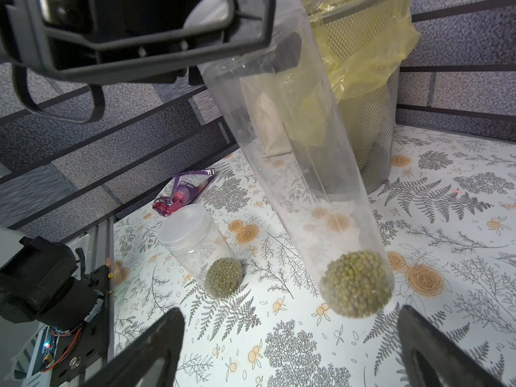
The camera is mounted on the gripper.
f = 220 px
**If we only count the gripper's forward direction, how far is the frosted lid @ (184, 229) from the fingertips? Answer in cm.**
15.7

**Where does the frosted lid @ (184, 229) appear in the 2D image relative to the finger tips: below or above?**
above

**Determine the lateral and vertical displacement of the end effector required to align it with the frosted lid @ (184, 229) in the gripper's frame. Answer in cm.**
left: 12.9, down: 6.6

